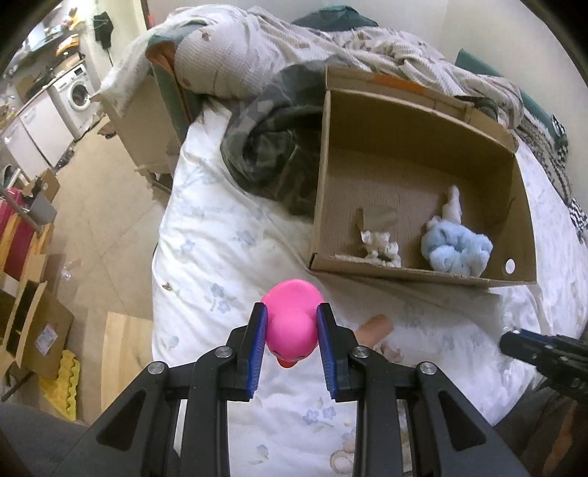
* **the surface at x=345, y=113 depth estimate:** 22cm
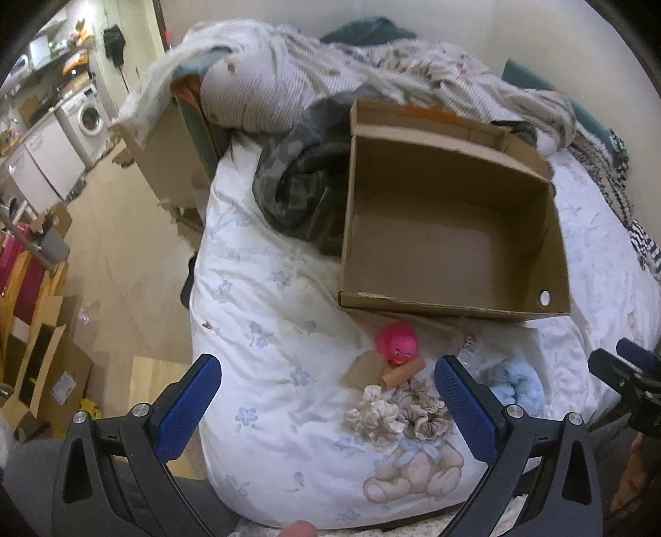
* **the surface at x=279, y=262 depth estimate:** 33cm
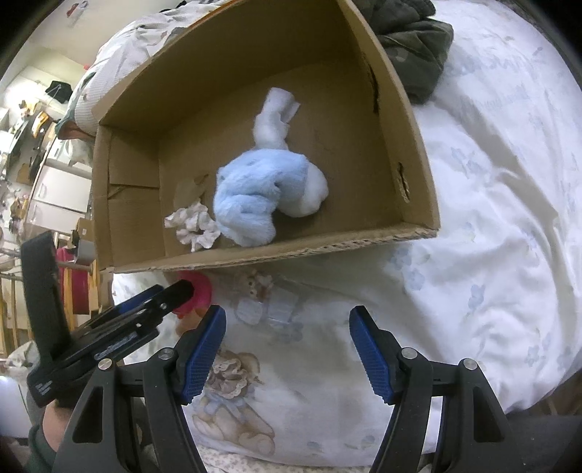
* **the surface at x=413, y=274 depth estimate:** 12cm
